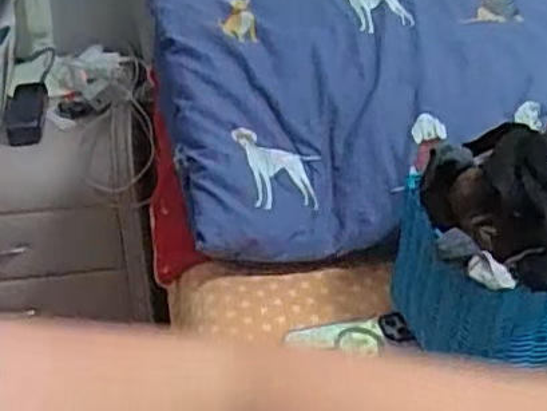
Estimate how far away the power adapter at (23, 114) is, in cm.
139.0
